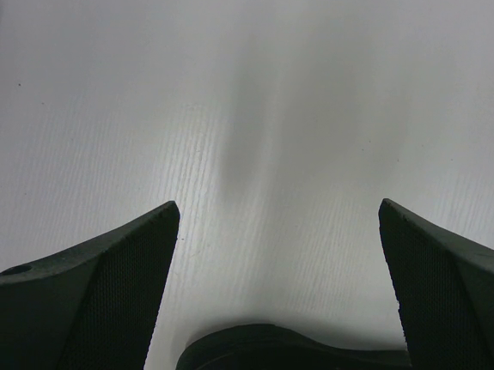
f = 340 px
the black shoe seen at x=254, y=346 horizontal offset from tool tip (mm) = 19 to the left
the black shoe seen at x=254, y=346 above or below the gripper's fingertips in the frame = below
